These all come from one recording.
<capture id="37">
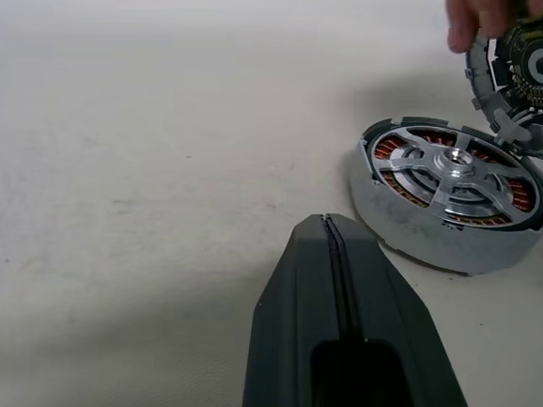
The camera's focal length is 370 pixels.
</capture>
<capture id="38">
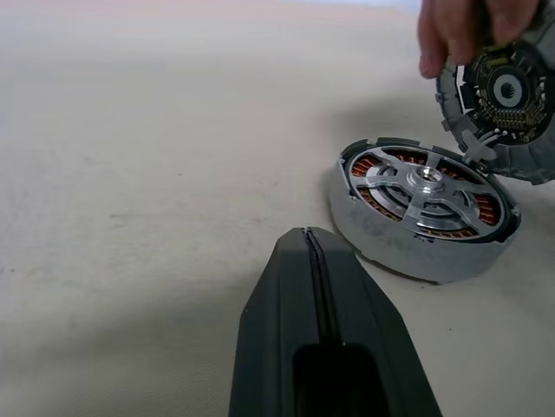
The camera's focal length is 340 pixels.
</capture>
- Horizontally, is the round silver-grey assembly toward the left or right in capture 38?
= right
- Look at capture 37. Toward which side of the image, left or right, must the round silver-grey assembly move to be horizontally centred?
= left
